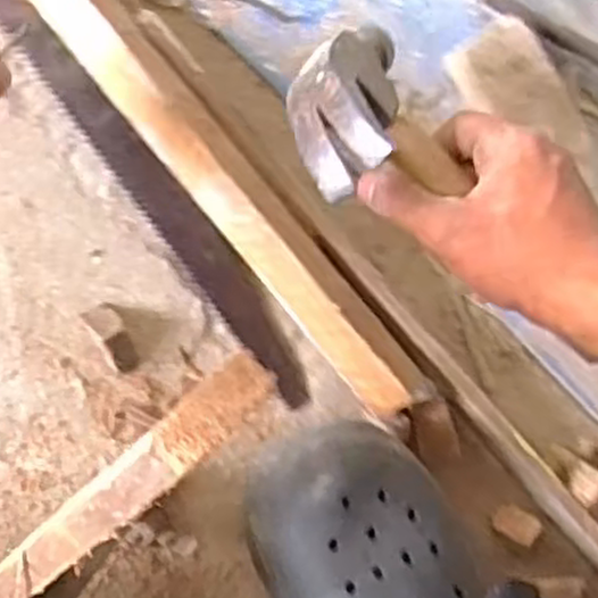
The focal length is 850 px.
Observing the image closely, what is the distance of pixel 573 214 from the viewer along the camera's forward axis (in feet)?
1.35

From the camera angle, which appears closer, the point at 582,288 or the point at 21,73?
the point at 582,288

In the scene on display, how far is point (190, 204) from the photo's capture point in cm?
52.9

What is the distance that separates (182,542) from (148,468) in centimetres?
18.9

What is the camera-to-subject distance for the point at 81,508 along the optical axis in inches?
13.90

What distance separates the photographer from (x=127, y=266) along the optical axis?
53.0 centimetres

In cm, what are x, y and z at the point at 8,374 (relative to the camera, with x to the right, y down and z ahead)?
(-17.6, 4.6, 49.9)

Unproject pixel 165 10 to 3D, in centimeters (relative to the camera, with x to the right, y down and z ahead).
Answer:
(-8.8, -18.6, 55.7)

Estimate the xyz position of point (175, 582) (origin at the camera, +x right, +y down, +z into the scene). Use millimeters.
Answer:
(-75, 173, 506)

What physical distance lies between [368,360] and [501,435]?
10.4 centimetres

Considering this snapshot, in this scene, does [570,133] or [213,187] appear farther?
[570,133]

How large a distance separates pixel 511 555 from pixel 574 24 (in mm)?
352

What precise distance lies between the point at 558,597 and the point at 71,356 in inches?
13.59

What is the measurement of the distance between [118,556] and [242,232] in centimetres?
21.0

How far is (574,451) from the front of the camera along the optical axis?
587mm

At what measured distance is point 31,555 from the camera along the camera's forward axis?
0.37 m

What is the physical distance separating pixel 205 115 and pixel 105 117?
0.06 m

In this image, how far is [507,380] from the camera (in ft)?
1.95

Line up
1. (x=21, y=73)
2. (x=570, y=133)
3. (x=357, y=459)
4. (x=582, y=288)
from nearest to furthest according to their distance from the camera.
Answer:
(x=582, y=288), (x=357, y=459), (x=21, y=73), (x=570, y=133)

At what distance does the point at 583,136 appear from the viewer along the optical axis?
23.24 inches

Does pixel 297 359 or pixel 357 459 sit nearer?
pixel 357 459

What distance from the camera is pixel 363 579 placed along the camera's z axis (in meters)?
0.46

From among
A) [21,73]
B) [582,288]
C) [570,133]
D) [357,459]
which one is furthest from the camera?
[570,133]
